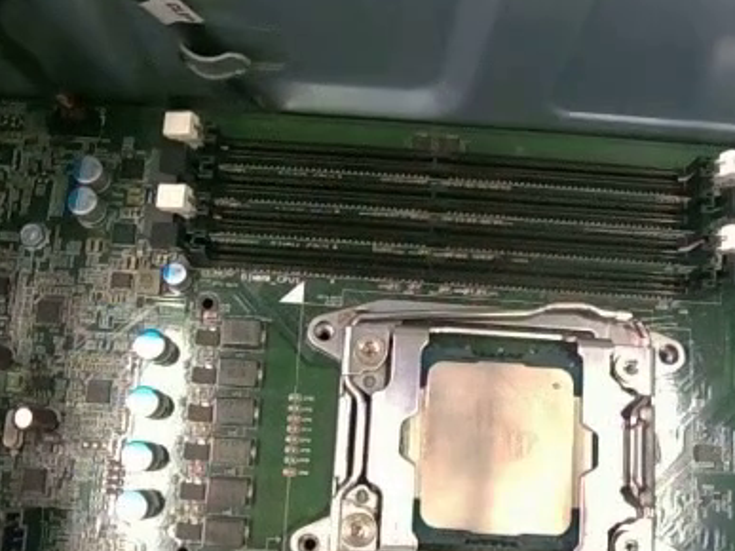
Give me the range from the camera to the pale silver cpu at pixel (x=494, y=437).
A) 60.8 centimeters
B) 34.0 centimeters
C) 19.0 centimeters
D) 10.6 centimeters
C)
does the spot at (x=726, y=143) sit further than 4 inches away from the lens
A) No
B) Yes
B)
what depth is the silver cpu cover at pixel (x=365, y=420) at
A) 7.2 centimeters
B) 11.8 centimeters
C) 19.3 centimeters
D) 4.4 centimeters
C)
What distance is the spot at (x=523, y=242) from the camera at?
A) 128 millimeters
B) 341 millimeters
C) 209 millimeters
C)
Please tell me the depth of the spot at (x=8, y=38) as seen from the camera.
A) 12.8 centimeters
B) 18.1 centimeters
B)
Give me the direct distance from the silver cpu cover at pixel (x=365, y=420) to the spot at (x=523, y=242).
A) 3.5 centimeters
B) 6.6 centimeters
B)
